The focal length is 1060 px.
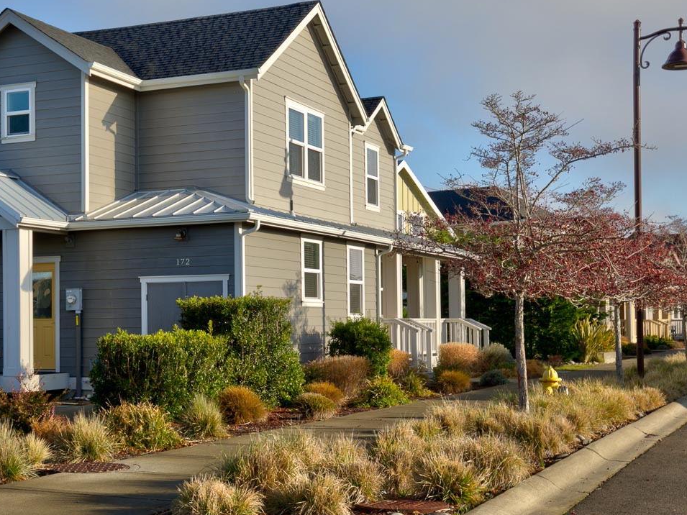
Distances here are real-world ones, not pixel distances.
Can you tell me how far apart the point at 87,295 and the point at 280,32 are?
689cm

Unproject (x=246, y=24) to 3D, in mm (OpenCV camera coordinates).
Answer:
(-2097, -5050, 22833)

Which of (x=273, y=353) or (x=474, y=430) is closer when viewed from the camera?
(x=474, y=430)

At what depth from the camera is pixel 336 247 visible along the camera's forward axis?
2333 cm

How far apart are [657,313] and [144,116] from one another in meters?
40.4

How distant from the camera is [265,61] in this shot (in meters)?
20.9

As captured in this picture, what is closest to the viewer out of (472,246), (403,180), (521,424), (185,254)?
(521,424)

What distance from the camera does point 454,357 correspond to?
2521cm

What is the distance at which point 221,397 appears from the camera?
15330mm

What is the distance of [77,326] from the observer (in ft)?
65.1

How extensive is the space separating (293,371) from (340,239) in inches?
244

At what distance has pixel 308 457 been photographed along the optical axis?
9.88m

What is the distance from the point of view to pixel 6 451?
399 inches

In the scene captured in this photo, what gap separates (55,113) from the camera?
20.2m

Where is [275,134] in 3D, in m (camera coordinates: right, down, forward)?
(-1.41, -2.54, 21.80)

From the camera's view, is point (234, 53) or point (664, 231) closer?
point (234, 53)

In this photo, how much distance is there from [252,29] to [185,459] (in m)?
13.0

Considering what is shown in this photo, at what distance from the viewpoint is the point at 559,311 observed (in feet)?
106

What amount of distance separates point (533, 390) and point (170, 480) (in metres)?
9.78

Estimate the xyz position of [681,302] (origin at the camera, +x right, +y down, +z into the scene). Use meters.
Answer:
(8.44, 1.12, 27.70)

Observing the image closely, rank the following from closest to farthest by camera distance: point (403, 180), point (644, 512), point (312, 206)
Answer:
1. point (644, 512)
2. point (312, 206)
3. point (403, 180)

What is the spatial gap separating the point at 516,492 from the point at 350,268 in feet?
48.2

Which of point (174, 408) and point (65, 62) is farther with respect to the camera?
point (65, 62)
